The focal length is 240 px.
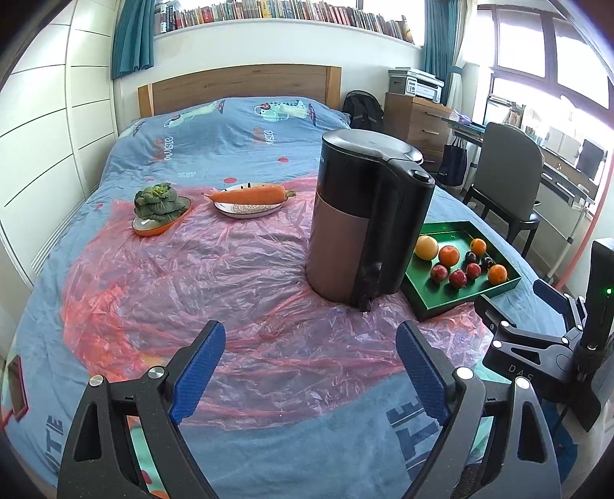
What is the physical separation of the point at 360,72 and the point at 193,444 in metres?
2.245

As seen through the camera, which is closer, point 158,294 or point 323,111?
point 158,294

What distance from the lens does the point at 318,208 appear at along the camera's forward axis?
0.312 metres

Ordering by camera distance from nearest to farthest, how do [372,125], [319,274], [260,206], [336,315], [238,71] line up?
[336,315] → [319,274] → [260,206] → [238,71] → [372,125]

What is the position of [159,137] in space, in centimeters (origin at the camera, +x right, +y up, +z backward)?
(-78.1, 63.6, -93.5)

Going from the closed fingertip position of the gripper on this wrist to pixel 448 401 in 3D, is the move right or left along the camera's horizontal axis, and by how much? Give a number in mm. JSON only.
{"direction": "right", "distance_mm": 51}

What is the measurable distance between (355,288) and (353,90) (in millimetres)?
1906

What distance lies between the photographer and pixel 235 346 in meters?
0.293

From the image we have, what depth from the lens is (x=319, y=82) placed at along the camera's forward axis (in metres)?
1.439

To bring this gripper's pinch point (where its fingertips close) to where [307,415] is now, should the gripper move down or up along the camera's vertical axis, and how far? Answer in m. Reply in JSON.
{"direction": "down", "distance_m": 0.144}

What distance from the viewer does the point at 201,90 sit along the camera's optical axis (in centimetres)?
125.7

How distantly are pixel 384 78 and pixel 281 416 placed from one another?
228.6cm

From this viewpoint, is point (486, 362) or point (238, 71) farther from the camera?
point (238, 71)

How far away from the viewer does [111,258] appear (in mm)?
388

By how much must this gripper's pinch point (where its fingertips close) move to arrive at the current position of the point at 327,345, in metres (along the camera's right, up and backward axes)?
(0.025, -0.077, -0.161)

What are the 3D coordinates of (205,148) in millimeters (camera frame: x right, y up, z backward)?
(-496, 533, -967)

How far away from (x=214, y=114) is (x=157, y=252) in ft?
3.189

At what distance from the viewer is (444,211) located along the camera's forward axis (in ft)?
1.971

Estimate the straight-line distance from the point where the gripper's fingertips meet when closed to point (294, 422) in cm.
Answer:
17.6

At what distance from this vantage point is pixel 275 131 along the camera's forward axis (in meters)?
1.124

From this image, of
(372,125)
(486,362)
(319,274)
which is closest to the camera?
(486,362)

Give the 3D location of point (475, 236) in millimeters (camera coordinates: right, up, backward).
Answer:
(435, 59, -500)

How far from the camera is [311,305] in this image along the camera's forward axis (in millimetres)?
351

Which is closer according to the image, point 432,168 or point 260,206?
point 260,206

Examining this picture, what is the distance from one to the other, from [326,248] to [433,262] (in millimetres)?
259

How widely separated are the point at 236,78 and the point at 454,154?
1725 mm

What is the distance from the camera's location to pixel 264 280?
38.2 centimetres
